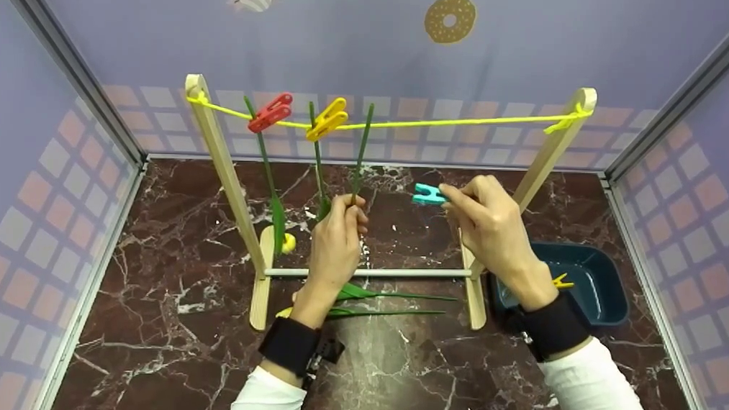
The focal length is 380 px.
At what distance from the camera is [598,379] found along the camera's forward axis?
0.397 m

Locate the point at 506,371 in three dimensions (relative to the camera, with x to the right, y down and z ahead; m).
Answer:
(0.261, 0.306, 0.679)

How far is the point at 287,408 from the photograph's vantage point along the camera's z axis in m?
0.424

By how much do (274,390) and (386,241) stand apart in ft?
1.469

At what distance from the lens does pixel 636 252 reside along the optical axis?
0.899 metres

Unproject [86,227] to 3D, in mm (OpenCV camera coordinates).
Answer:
(-587, 48, 792)

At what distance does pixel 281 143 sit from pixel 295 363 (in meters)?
0.622

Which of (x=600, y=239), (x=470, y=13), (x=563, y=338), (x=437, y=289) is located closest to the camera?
(x=563, y=338)

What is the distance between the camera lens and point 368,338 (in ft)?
2.293

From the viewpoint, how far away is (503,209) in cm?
41.4

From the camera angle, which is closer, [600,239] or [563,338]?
[563,338]

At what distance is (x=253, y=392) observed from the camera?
417mm

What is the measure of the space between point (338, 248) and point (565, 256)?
580 mm

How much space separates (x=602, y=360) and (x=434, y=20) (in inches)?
23.00

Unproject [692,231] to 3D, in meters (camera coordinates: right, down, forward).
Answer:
(0.663, 0.055, 0.766)

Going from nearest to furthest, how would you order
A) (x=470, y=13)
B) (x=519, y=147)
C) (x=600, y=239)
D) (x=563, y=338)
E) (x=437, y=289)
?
(x=563, y=338) → (x=470, y=13) → (x=437, y=289) → (x=600, y=239) → (x=519, y=147)

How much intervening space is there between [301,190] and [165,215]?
302mm

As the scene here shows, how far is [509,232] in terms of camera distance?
1.369 ft

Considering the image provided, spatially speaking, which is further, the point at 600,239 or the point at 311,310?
the point at 600,239

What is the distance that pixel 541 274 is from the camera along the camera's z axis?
0.434 m

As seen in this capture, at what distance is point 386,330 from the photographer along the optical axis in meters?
0.708

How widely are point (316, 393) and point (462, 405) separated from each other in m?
0.256

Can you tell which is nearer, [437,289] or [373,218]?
[437,289]
